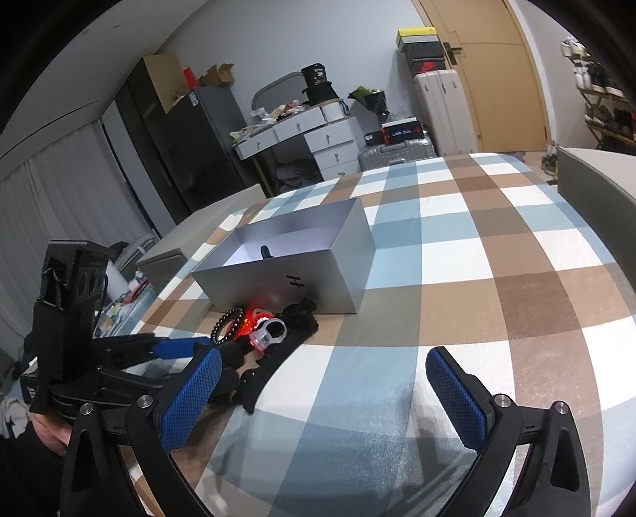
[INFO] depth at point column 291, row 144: 201.4 centimeters
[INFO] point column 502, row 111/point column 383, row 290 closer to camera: point column 383, row 290
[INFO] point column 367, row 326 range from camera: 18.7 centimeters
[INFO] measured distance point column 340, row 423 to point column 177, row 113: 250.3 centimeters
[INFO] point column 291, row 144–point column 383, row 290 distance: 221.2 centimeters
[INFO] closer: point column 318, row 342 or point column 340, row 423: point column 340, row 423
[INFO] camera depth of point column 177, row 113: 155.3 centimeters
